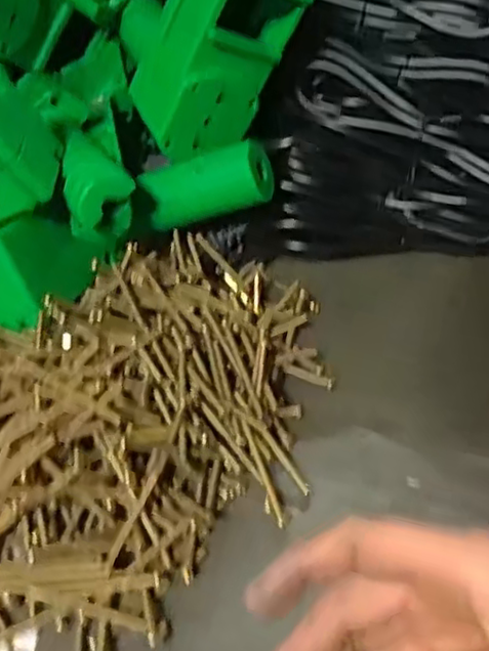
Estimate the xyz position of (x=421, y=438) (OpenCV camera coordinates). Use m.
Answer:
(0.087, 0.055, 0.342)

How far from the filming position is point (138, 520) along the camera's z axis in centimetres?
30.7

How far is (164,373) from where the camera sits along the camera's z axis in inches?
13.21

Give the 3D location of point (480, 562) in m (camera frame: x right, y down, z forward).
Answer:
(0.073, 0.073, 0.217)

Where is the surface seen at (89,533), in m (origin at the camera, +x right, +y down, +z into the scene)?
(-0.067, 0.090, 0.313)

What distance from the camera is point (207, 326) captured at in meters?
0.357

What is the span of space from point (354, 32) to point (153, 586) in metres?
0.308

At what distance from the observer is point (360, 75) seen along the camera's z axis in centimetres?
40.0

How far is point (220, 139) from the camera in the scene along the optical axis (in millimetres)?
385

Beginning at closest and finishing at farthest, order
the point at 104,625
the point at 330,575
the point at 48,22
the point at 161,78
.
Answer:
the point at 330,575 → the point at 104,625 → the point at 161,78 → the point at 48,22

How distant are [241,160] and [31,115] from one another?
0.106m

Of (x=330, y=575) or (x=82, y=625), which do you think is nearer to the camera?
(x=330, y=575)

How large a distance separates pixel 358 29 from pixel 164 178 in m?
0.140

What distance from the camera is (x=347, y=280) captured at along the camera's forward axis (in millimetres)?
429

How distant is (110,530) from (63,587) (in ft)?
0.098

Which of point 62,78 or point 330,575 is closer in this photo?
point 330,575

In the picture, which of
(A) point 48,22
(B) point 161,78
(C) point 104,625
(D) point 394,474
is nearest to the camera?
(C) point 104,625

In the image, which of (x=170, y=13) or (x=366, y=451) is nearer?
(x=366, y=451)

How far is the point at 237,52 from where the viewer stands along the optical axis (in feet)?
1.148

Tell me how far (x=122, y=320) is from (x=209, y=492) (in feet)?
0.312

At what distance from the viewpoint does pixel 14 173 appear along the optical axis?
1.075 feet

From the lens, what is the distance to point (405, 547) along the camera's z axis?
0.225 metres

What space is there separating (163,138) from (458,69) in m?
0.168
